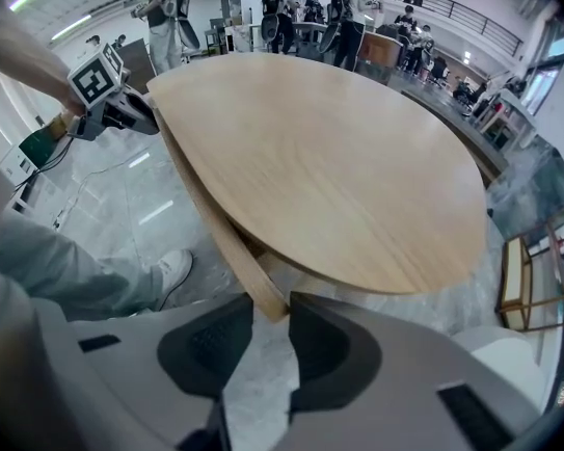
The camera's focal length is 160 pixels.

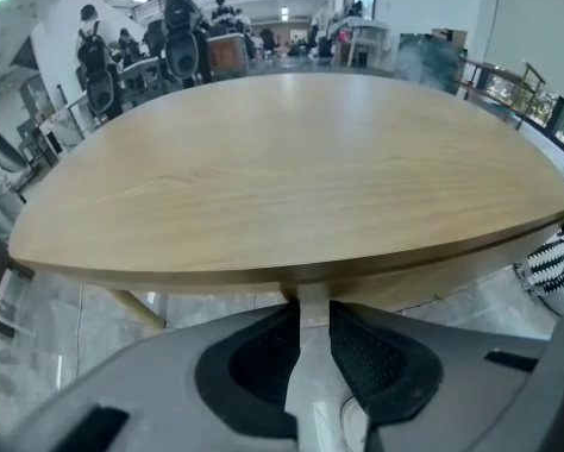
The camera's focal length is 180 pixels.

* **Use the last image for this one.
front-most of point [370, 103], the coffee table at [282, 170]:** The coffee table at [282, 170].
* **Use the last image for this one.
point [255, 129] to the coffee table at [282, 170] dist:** 6.6 cm.
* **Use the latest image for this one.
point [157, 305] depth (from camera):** 50.9 cm.
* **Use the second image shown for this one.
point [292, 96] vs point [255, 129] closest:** Point [255, 129].
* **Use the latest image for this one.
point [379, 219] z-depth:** 6.9 cm.
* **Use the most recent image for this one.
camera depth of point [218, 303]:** 50.2 cm.
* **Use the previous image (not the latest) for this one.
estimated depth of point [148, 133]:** 20.3 cm.
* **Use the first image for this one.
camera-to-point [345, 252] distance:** 8.5 cm.
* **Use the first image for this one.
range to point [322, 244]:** 8.6 cm.
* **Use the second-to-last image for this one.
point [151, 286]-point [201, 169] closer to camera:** Point [201, 169].
